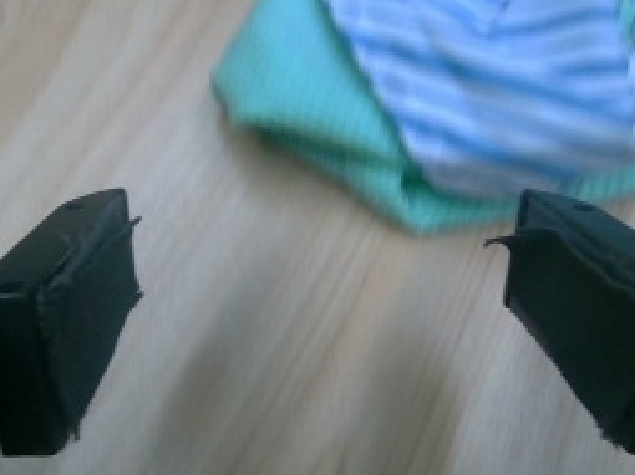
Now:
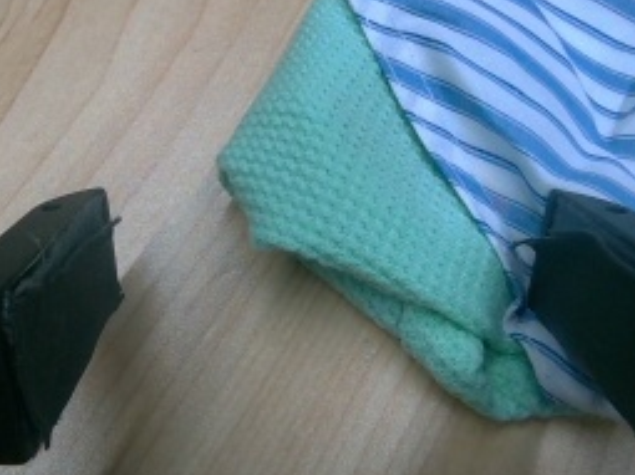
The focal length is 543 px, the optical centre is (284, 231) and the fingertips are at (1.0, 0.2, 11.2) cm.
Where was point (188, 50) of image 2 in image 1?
[185, 15]
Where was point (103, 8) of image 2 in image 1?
out of view
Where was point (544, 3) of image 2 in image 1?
out of view
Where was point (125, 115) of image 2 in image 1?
[144, 60]
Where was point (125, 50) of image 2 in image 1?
[139, 18]
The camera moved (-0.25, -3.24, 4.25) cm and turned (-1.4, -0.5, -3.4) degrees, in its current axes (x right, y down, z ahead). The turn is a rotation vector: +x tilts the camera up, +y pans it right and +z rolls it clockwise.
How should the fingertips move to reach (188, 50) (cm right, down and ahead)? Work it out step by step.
In image 1: (185, 15)
Lens distortion: small
With the camera's turn undone = (185, 15) rotated by (1.4, 0.5, 3.4) degrees = (202, -6)
Parallax in y = -6 - 50 = -56 px
Pixels from centre = -6 - 231 = -237 px
Depth = (focal length * move down - pixels from centre * move ahead) / parallax = (543 * (-3.24) - (-237) * 4.25) / (-56) = (-1759.32 - (-1007.25)) / (-56) = -752.07 / (-56) = 13.4 cm
Right of the camera = (x - centre x) * depth / focal length = (188 - 284) * 13.4 / 543 = -2.4 cm
Down from the camera = (y - centre y) * depth / focal length = (50 - 231) * 13.4 / 543 = -4.5 cm
Offset = (right, down, depth) - fingertips = (-2.4, -4.5, 13.4) - (1.0, 0.2, 11.2) = (-3.4, -4.7, 2.2) cm
Would the fingertips close on that exact spot? no
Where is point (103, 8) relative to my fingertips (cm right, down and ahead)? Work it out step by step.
In image 1: out of view, so can't triangulate
Depth by eye: about 13.5 cm
Right of the camera = (x - centre x) * depth / focal length = (103 - 284) * 13.5 / 543 = -4.5 cm
Down from the camera = (y - centre y) * depth / focal length = (8 - 231) * 13.5 / 543 = -5.5 cm
Offset = (right, down, depth) - fingertips = (-4.5, -5.5, 13.5) - (1.0, 0.2, 11.2) = (-5.5, -5.7, 2.3) cm
Would the fingertips close on that exact spot? no
